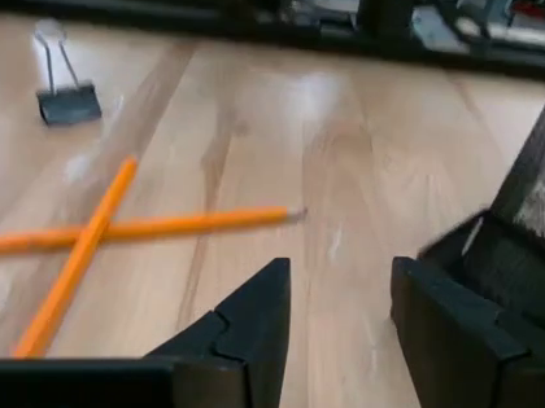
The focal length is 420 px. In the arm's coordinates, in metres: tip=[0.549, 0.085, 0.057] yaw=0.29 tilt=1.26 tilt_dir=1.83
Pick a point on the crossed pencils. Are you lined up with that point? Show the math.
Crossed pencils: pixel (90, 240)
Going straight down, the gripper lands at: (309, 394)
Error right in the picture ≈ -0.096 m
Error up in the picture ≈ 0.056 m
Picture right, in the arm's axes = (cos(yaw), sin(yaw)) = (cos(0.29), sin(0.29)) = (0.958, 0.286)
Picture up, in the arm's axes = (-sin(yaw), cos(yaw)) = (-0.286, 0.958)
Move = error right * picture right + error up * picture up = -0.096 * (0.958, 0.286) + 0.056 * (-0.286, 0.958) = (-0.108, 0.026) m
Goal = tip + move = (0.549, 0.085) + (-0.108, 0.026) = (0.441, 0.111) m
Length of the move = sqrt((-0.108)^2 + 0.026^2) = 0.111 m
Lined up (within 0.02 m)? 0.111 >= 0.02, so no
